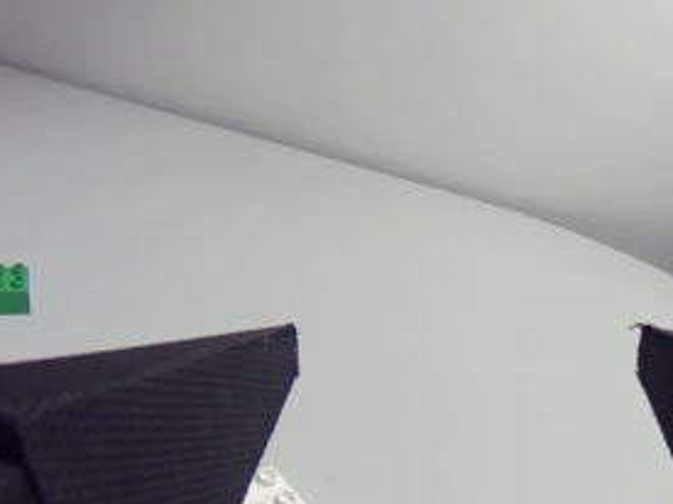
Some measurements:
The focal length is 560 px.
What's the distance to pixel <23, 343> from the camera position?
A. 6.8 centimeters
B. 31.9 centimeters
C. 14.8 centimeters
B
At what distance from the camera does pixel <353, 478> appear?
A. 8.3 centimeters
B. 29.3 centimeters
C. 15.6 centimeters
B
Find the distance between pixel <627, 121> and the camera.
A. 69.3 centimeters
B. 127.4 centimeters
A
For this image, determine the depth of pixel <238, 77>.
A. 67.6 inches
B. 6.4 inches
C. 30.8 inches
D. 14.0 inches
C
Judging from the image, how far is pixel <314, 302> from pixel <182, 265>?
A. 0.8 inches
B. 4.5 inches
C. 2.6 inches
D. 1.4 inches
B
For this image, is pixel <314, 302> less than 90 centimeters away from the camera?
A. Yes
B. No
A
